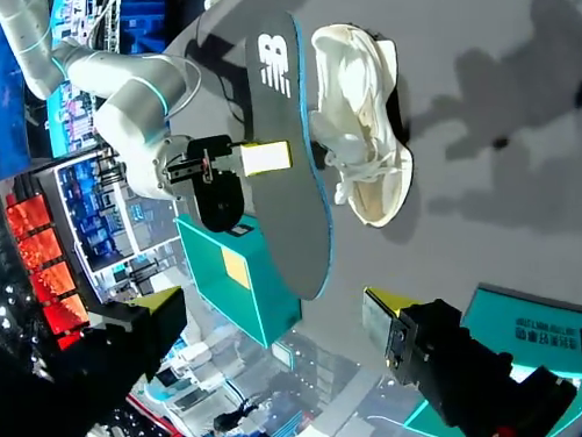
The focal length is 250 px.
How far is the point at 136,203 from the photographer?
4.81m

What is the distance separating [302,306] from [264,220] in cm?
47.1

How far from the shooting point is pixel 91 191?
4056mm

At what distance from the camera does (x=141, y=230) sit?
4982 millimetres

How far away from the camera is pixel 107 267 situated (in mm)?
4639

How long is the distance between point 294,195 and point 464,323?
1.250 ft

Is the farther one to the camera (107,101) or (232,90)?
(232,90)

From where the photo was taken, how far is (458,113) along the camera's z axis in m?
0.25

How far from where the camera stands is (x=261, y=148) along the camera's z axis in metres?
0.20

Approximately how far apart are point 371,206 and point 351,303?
28.0 cm

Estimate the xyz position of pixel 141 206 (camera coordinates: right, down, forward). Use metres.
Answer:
(-3.394, -0.235, 4.844)

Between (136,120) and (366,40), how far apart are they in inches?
13.42

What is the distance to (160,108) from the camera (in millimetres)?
328

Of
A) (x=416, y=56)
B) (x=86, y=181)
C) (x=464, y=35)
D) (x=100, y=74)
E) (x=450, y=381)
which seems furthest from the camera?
(x=86, y=181)

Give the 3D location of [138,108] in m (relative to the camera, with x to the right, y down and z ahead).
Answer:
(-0.232, -0.164, 0.295)

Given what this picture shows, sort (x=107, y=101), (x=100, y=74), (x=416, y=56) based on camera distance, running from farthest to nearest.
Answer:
(x=100, y=74) > (x=107, y=101) > (x=416, y=56)

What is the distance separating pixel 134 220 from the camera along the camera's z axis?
4.83m

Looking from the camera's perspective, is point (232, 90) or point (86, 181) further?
point (86, 181)

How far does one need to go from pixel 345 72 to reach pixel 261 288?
0.45m

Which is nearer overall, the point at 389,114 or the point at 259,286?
the point at 389,114

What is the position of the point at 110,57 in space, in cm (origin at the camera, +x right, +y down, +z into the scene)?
(-36.0, -31.6, 31.1)

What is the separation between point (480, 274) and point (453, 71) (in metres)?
0.30

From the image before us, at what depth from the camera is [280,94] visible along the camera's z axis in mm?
177
